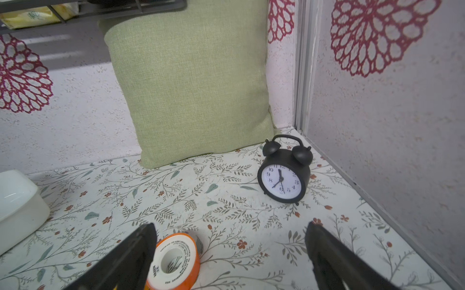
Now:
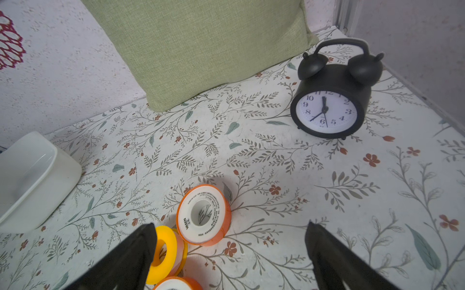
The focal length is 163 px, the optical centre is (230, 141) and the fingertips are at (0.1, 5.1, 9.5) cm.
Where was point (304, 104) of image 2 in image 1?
[267, 174]
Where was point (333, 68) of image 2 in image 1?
[284, 151]
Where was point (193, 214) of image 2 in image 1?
[162, 263]
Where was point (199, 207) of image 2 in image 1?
[170, 258]
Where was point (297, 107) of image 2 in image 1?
[262, 175]
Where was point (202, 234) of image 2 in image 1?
[169, 282]
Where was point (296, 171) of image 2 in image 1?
[260, 229]
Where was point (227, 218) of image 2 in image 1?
[195, 270]
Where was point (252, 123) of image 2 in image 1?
[229, 186]
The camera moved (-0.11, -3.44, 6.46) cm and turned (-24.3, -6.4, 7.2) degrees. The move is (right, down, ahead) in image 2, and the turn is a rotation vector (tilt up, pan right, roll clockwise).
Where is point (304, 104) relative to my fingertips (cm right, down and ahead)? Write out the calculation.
Match in image 1: (267, 174)
Lens distortion: small
Without the rotation = (267, 174) rotated by (24.3, 6.4, -7.2) degrees = (287, 97)
Parallax in x = 287 − 304 = -17 px
Pixels from centre = 287 − 230 = 57 px
Depth = (focal length × move right − pixels from centre × move ahead) ÷ parallax = (163 × (-0.11) − 57 × 6.46) ÷ (-17) = (-17.93 − 368.22) ÷ (-17) = -386.15 ÷ (-17) = 22.7 cm
Right of the camera ≈ 10.4 cm
Down from the camera ≈ -4.8 cm
Offset = (right, down, depth) − fingertips = (10.4, -4.8, 22.7) − (0.1, 5.1, 9.5) = (10.3, -9.9, 13.2) cm
Between the fingers? no
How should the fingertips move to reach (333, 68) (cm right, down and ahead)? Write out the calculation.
Match in image 1: (284, 151)
Lens distortion: small
Without the rotation = (284, 151) rotated by (24.3, 6.4, -7.2) degrees = (307, 69)
Parallax in x = 307 − 333 = -26 px
Pixels from centre = 307 − 230 = 77 px
Depth = (focal length × move right − pixels from centre × move ahead) ÷ parallax = (163 × (-0.11) − 77 × 6.46) ÷ (-26) = (-17.93 − 497.42) ÷ (-26) = -515.35 ÷ (-26) = 19.8 cm
Right of the camera ≈ 12.6 cm
Down from the camera ≈ -8.3 cm
Offset = (right, down, depth) − fingertips = (12.6, -8.3, 19.8) − (0.1, 5.1, 9.5) = (12.5, -13.4, 10.3) cm
Between the fingers? no
